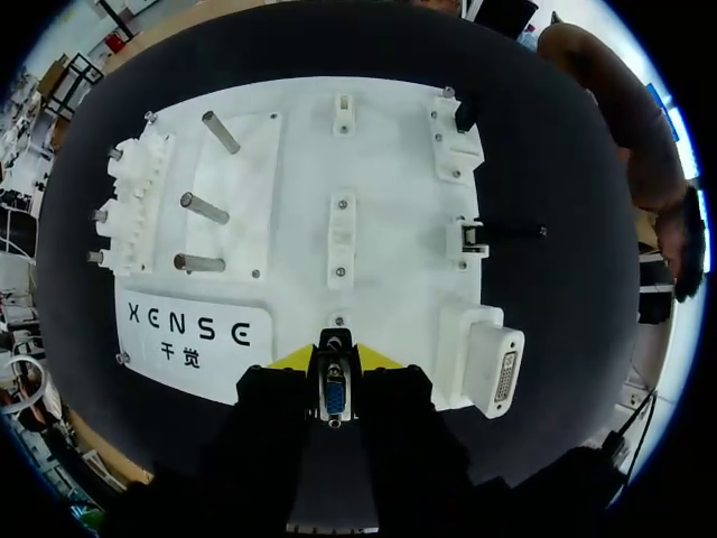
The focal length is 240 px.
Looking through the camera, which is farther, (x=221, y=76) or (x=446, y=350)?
(x=221, y=76)

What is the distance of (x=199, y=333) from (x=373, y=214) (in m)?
0.140

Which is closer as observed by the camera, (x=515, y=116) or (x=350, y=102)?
(x=350, y=102)

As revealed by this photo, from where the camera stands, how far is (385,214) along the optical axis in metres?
0.143

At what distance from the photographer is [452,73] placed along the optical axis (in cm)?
16.1

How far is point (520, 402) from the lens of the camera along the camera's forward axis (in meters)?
0.145

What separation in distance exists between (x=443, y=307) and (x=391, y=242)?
5.3cm

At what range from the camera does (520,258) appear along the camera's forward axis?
0.498 ft

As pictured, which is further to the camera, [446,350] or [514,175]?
[514,175]

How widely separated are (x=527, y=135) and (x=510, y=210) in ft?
0.325

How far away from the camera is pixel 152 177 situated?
0.139m

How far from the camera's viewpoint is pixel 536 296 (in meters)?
0.150

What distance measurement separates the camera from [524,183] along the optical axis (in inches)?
6.12

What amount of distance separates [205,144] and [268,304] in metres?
0.129

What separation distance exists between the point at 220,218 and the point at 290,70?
153mm

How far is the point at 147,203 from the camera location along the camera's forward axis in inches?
5.44

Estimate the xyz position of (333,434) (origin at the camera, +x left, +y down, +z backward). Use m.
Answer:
(0.009, 0.126, -0.139)

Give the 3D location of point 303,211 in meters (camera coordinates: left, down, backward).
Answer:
(0.026, -0.031, -0.143)

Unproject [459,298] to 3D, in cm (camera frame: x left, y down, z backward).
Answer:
(-7.5, 2.4, -14.1)

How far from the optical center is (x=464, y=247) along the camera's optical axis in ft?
0.410

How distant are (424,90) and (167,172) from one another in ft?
0.719
